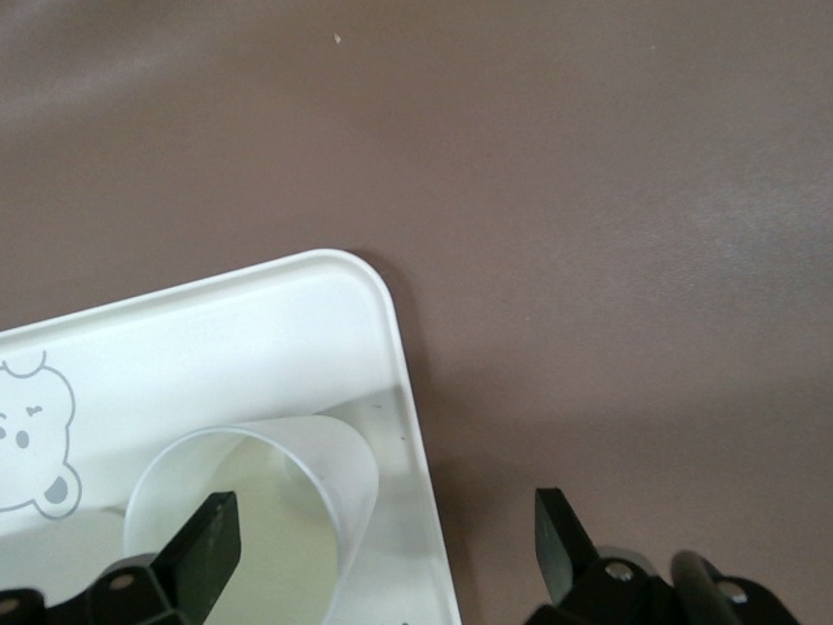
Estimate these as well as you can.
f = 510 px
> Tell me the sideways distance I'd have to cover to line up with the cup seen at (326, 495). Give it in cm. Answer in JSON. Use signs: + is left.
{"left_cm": 1.9}
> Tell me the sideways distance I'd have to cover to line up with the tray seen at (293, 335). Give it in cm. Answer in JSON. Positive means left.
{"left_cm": 4.9}
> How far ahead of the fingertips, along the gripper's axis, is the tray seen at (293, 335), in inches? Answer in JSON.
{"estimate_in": 3.3}
